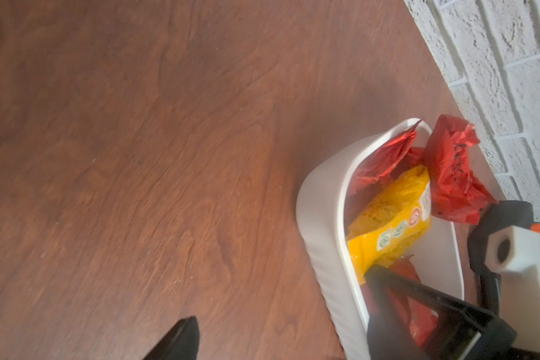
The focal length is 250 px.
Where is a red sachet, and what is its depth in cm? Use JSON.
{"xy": [460, 193], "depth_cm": 22.6}
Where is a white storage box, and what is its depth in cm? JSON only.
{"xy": [347, 302], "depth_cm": 20.6}
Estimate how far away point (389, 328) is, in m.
0.08
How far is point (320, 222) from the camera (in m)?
0.20
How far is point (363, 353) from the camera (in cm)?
22.4
